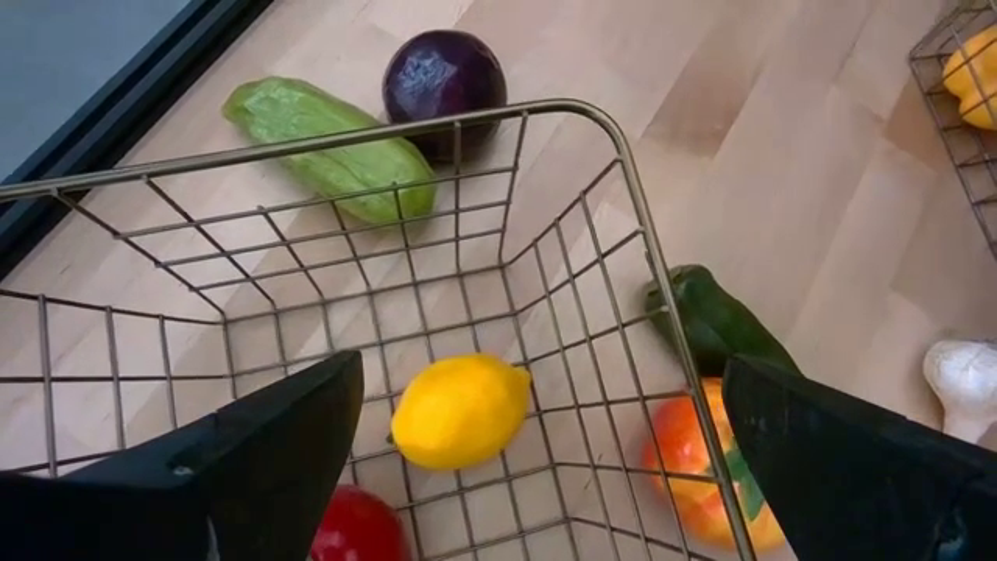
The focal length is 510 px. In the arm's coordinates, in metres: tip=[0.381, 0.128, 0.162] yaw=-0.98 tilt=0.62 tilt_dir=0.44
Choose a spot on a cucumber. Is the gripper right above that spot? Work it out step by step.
Cucumber: pixel (323, 169)
Going straight down, the gripper lands at: (497, 399)
Offset right in the image ~ -0.093 m
Offset up in the image ~ 0.120 m
Image right, in the arm's axes = (cos(yaw), sin(yaw)) = (cos(-0.98), sin(-0.98)) = (0.557, -0.830)
Image up, in the arm's axes = (-sin(yaw), cos(yaw)) = (0.830, 0.557)
Move = offset right * image right + offset up * image up = -0.093 * (0.557, -0.830) + 0.120 * (0.830, 0.557) = (0.048, 0.144) m
Target = tip + move = (0.381, 0.128) + (0.048, 0.144) = (0.429, 0.272) m
Distance to move = sqrt(0.048**2 + 0.144**2) = 0.152 m
Lined up (within 0.02 m)? 0.152 >= 0.02, so no
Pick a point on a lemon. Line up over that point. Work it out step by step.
Lemon: pixel (460, 409)
Going straight down, the gripper lands at: (497, 399)
Offset right in the image ~ -0.018 m
Offset up in the image ~ -0.005 m
Image right, in the arm's axes = (cos(yaw), sin(yaw)) = (cos(-0.98), sin(-0.98)) = (0.557, -0.830)
Image up, in the arm's axes = (-sin(yaw), cos(yaw)) = (0.830, 0.557)
Move = offset right * image right + offset up * image up = -0.018 * (0.557, -0.830) + (-0.005) * (0.830, 0.557) = (-0.014, 0.012) m
Target = tip + move = (0.381, 0.128) + (-0.014, 0.012) = (0.367, 0.140) m
Distance to move = sqrt((-0.014)**2 + 0.012**2) = 0.018 m
Lined up already (within 0.02 m)? 0.018 < 0.02, so yes
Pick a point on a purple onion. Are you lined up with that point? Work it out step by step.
Purple onion: pixel (444, 78)
Going straight down, the gripper lands at: (497, 399)
Offset right in the image ~ -0.030 m
Offset up in the image ~ 0.171 m
Image right, in the arm's axes = (cos(yaw), sin(yaw)) = (cos(-0.98), sin(-0.98)) = (0.557, -0.830)
Image up, in the arm's axes = (-sin(yaw), cos(yaw)) = (0.830, 0.557)
Move = offset right * image right + offset up * image up = -0.030 * (0.557, -0.830) + 0.171 * (0.830, 0.557) = (0.125, 0.120) m
Target = tip + move = (0.381, 0.128) + (0.125, 0.120) = (0.506, 0.248) m
Distance to move = sqrt(0.125**2 + 0.120**2) = 0.173 m
Lined up (within 0.02 m)? 0.173 >= 0.02, so no
